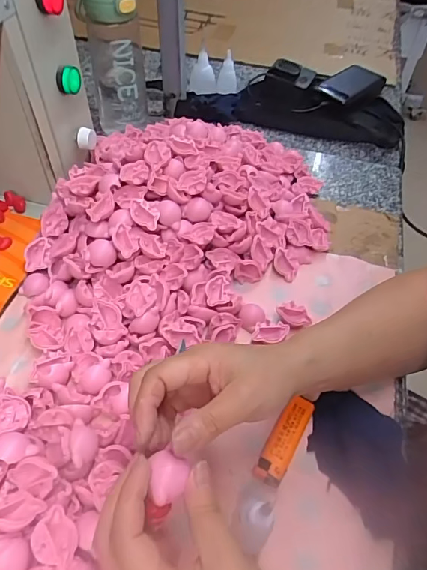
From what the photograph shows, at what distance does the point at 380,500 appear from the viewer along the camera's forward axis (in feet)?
1.103

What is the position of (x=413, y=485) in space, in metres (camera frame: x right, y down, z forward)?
(0.159, 0.159, 0.342)

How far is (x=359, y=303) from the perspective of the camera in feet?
1.250

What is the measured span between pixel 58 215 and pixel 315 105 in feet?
1.465

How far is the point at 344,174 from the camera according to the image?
60.8 cm

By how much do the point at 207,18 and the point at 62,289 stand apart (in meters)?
0.746

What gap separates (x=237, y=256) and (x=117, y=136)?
0.218 metres

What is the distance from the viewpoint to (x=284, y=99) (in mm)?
687

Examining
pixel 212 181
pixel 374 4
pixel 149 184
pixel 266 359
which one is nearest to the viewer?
pixel 266 359

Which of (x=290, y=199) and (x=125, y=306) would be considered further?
(x=290, y=199)

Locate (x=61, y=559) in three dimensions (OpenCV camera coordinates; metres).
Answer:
(-0.097, 0.175, 0.274)

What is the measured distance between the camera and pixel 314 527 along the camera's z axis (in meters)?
0.327

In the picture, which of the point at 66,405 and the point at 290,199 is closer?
the point at 66,405

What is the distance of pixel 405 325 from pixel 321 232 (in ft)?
0.597

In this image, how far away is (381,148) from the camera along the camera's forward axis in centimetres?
64.5

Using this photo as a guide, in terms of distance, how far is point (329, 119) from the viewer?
0.672 meters

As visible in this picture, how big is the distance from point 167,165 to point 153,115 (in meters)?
0.274

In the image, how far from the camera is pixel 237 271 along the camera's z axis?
18.21 inches

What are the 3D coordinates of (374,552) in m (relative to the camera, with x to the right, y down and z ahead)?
(0.119, 0.197, 0.318)

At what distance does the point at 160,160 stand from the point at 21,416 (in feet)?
0.927

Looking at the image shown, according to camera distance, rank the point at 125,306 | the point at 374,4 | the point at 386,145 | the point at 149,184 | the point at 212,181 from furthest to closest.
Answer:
the point at 374,4 → the point at 386,145 → the point at 212,181 → the point at 149,184 → the point at 125,306

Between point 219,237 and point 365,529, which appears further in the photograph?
point 219,237

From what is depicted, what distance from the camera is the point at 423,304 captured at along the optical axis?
0.370 m
